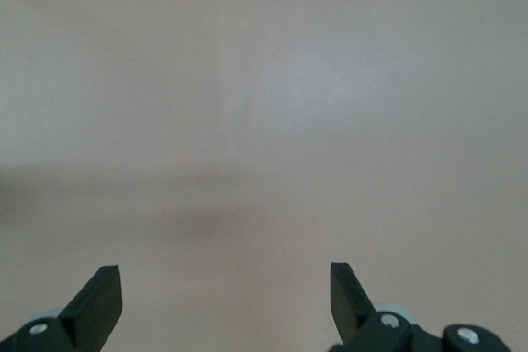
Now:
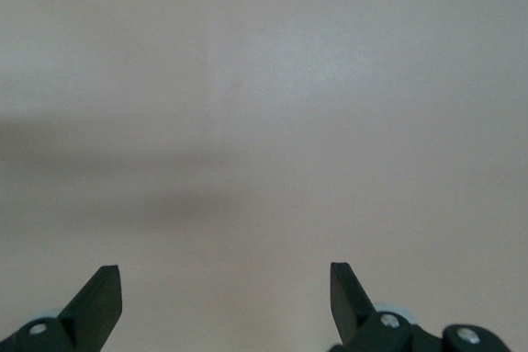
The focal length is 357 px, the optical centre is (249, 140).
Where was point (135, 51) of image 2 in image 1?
[153, 75]
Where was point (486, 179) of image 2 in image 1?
[493, 198]
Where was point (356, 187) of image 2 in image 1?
[365, 205]
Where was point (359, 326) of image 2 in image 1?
on the gripper
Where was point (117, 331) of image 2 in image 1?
[131, 345]
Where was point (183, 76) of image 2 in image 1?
[198, 98]
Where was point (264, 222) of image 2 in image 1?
[274, 239]
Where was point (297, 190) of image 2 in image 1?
[307, 208]
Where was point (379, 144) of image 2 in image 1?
[387, 163]
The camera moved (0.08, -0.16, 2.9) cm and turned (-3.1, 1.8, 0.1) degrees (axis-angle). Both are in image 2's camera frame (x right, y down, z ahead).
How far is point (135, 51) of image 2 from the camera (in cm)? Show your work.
Same point in image 1: (153, 75)
Lens distortion: small
Corrected for the turn = (153, 75) rotated by (3.1, -1.8, -0.1) degrees = (140, 54)
Disparity in x = 140 - 135 = 5 px, too small to triangulate
Depth ~ 62.6 cm
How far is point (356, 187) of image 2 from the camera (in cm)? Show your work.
Same point in image 1: (365, 205)
Lens distortion: small
Corrected for the turn = (365, 205) rotated by (3.1, -1.8, -0.1) degrees = (352, 185)
Disparity in x = 352 - 356 = -4 px, too small to triangulate
Depth ~ 65.0 cm
